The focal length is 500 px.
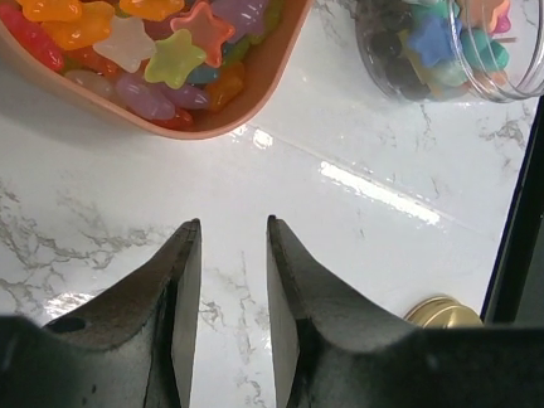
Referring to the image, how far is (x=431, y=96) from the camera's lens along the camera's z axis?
0.246 metres

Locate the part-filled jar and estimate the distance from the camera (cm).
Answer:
(482, 5), 22.8 cm

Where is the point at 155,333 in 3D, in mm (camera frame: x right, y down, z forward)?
(-17, 19, 73)

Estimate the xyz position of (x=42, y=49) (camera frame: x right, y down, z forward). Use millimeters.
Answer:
(-64, -43, 131)

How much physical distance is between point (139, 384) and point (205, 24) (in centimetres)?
12.8

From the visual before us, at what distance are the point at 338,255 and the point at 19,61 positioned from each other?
0.174 metres

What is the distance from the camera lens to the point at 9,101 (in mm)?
159

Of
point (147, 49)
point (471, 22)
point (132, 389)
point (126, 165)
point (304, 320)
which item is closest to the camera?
point (132, 389)

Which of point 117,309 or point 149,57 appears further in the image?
point 149,57

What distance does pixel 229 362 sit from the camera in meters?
0.226

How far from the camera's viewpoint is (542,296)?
373mm

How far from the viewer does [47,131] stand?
16.7cm

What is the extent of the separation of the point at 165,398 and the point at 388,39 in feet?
0.668

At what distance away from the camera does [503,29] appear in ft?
0.842

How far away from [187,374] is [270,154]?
0.126m

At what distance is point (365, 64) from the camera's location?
0.249 m

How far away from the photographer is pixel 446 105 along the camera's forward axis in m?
0.290

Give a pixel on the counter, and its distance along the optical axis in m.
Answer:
(17,181), 0.164 m

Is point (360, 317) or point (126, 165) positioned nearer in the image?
point (360, 317)
